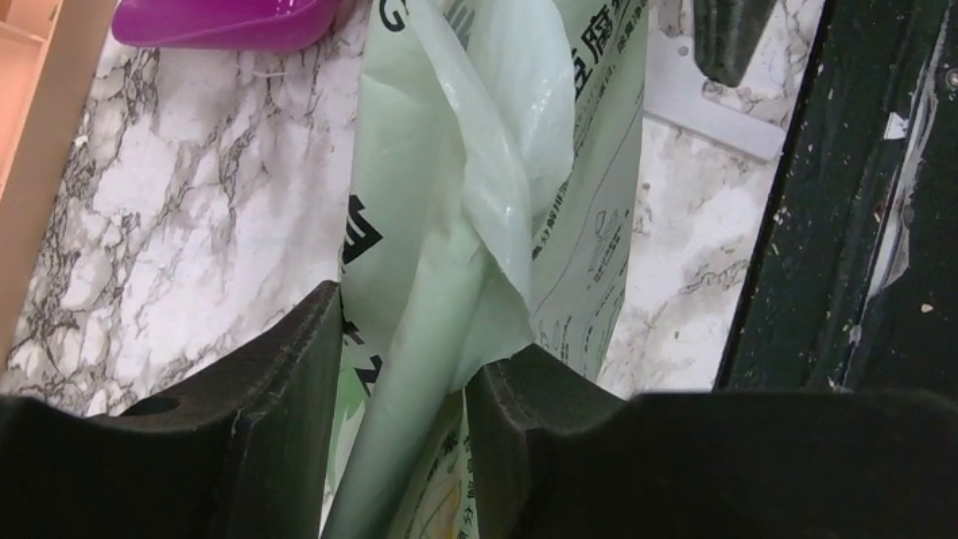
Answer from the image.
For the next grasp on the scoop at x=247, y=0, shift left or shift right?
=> Left.
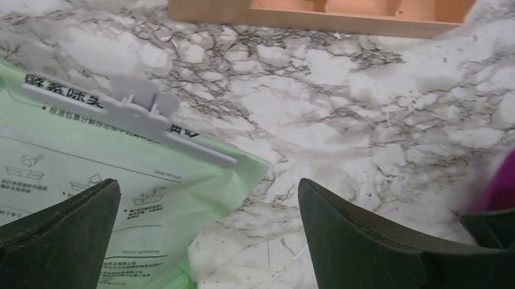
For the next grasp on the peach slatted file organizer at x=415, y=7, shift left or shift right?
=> Right.
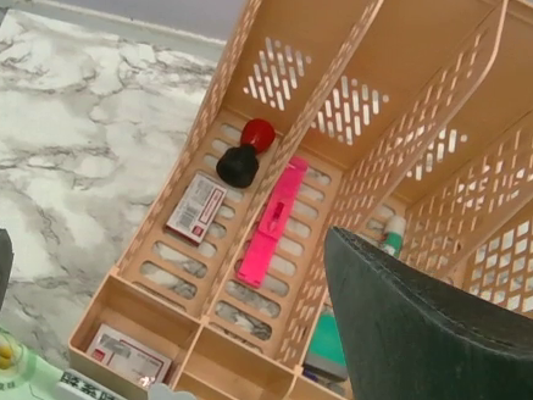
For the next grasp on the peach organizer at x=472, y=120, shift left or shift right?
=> Right.
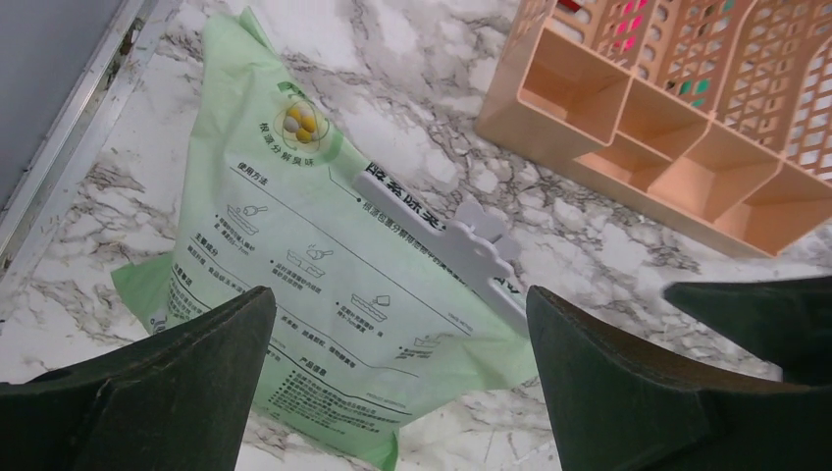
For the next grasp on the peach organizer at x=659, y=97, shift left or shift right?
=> Right.
